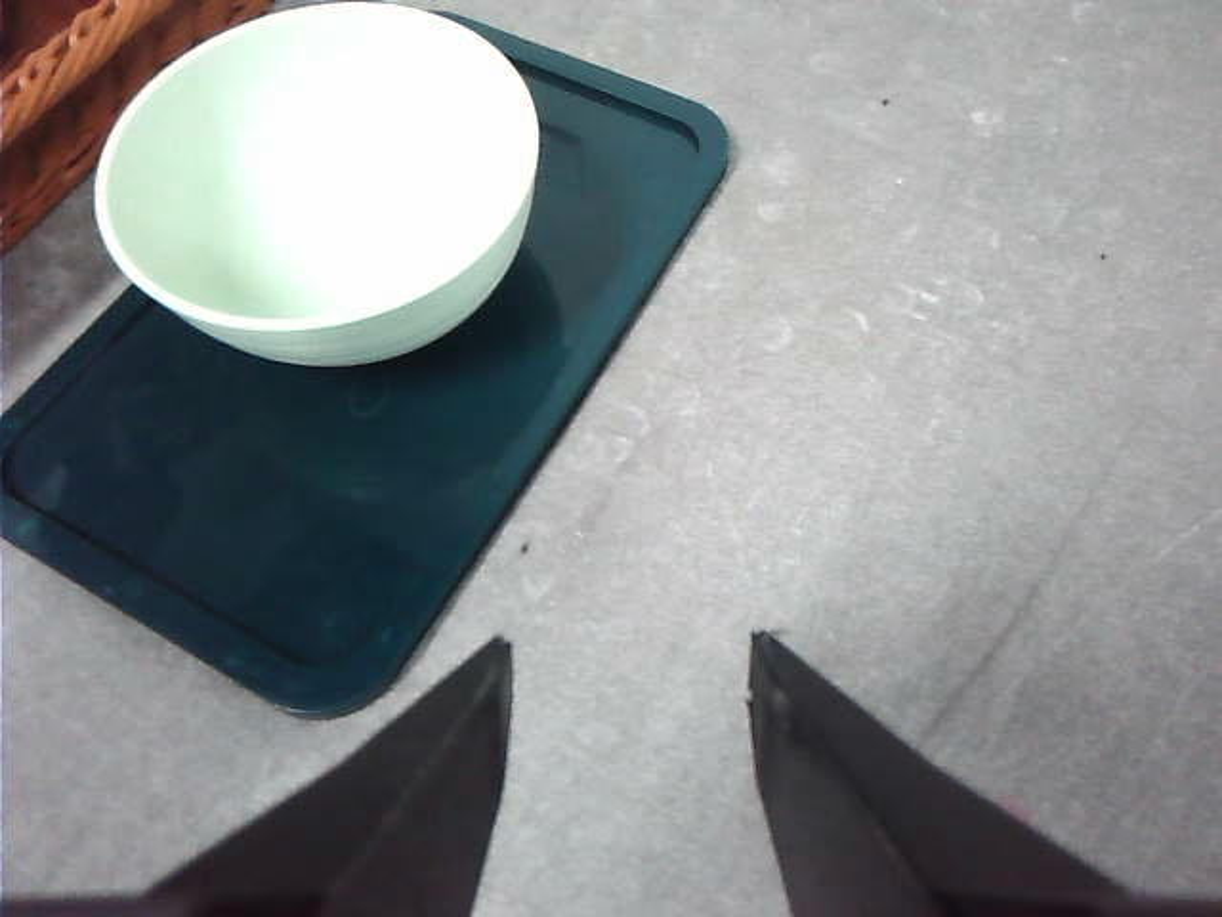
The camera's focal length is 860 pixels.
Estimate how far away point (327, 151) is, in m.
0.313
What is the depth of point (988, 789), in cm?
24.0
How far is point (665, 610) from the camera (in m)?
0.263
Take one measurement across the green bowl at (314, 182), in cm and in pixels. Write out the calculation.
Real size ≈ 12.9 cm
Opposite edges: (104, 150), (529, 211)
Size in pixels = √((529 − 104)² + (211 − 150)²) = 429 px
